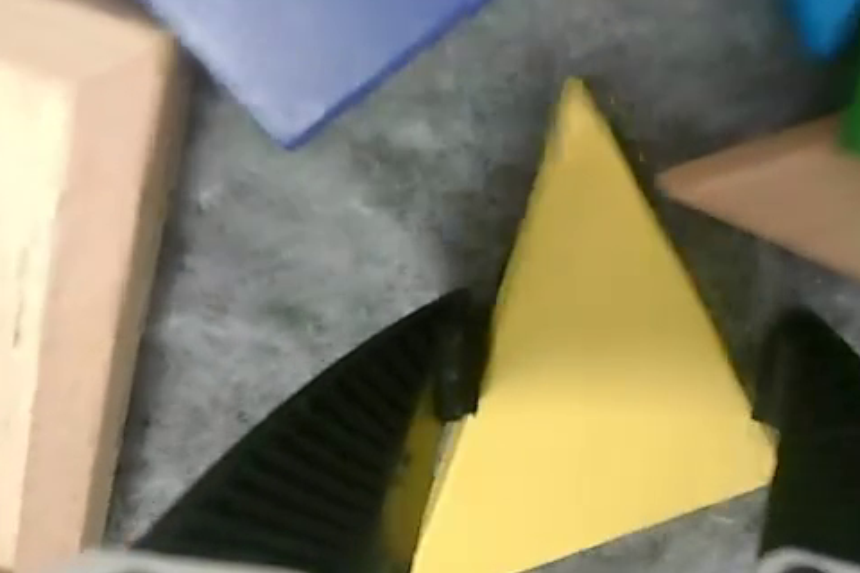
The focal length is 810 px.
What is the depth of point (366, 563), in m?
0.078
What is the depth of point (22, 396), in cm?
12.5
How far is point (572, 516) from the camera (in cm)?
12.4
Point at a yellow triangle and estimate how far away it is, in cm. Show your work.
Position in the image: (610, 427)
Edges: (493, 345), (764, 433)
Size in pixels = sqrt((764 - 493)**2 + (433 - 345)**2) = 285 px
Actual size ~ 4.2 cm
Depth = focal length * actual size / size in pixels = 810 * 4.2 / 285 = 11.9 cm
